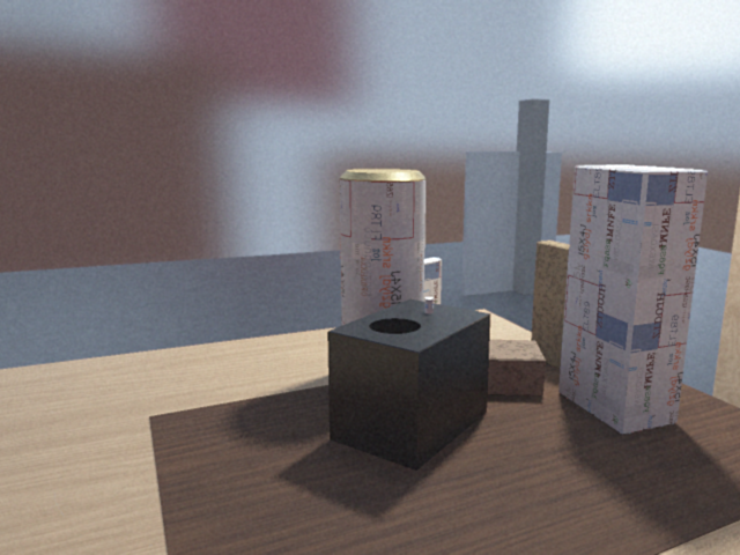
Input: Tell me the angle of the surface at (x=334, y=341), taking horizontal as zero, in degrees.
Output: 90
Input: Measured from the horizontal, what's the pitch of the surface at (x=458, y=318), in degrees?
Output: 0
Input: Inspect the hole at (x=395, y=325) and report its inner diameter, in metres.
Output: 0.027
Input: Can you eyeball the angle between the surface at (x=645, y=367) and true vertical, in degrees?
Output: 0
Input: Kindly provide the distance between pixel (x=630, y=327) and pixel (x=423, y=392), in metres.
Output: 0.115
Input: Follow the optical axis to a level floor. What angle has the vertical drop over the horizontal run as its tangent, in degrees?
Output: 13
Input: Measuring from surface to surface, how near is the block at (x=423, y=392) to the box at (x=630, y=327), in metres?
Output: 0.055
